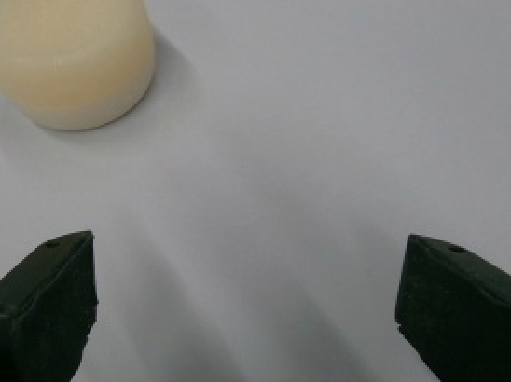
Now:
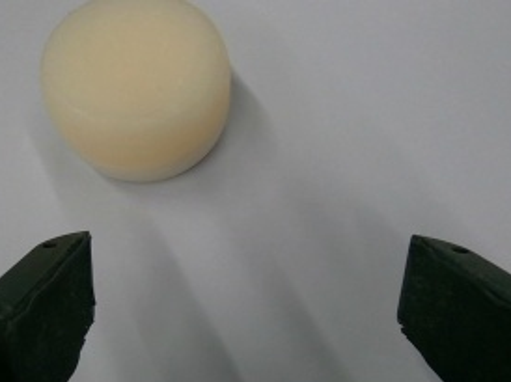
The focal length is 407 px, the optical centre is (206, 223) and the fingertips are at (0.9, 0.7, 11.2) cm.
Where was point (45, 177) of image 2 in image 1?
out of view
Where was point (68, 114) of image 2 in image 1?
[0, 61]
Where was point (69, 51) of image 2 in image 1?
[1, 10]
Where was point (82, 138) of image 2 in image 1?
[15, 83]
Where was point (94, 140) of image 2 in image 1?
[25, 83]
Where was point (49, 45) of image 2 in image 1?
out of view
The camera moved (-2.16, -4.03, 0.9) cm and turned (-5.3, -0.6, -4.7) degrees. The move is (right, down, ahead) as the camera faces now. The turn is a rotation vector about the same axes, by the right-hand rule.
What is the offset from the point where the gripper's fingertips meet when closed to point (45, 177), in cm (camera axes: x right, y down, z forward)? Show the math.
Match in image 1: out of view, so can't triangulate
Depth by eye ≈ 15.6 cm
Right of the camera = (x - centre x) * depth / focal length = (45 - 206) * 15.6 / 407 = -6.2 cm
Down from the camera = (y - centre y) * depth / focal length = (177 - 223) * 15.6 / 407 = -1.8 cm
From the fingertips = (right, down, depth) - fingertips = (-6.2, -1.8, 15.6) - (0.9, 0.7, 11.2) = (-7.1, -2.5, 4.4) cm
Would closing now pinch that exact spot? no
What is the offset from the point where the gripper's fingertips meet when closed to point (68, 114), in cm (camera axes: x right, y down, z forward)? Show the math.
Match in image 1: (0, 61)
Lens distortion: small
With the camera's turn undone = (0, 61) rotated by (5.3, 0.6, 4.7) degrees = (12, -1)
Parallax in y = -1 - 114 = -115 px
Pixels from centre = -1 - 223 = -224 px
Depth = (focal length * move down - pixels from centre * move ahead) / parallax = (407 * (-4.03) - (-224) * 0.9) / (-115) = (-1640.21 - (-201.6)) / (-115) = -1438.61 / (-115) = 12.5 cm
Right of the camera = (x - centre x) * depth / focal length = (68 - 206) * 12.5 / 407 = -4.2 cm
Down from the camera = (y - centre y) * depth / focal length = (114 - 223) * 12.5 / 407 = -3.3 cm
From the fingertips = (right, down, depth) - fingertips = (-4.2, -3.3, 12.5) - (0.9, 0.7, 11.2) = (-5.1, -4.0, 1.3) cm
Would closing now pinch that exact spot? no
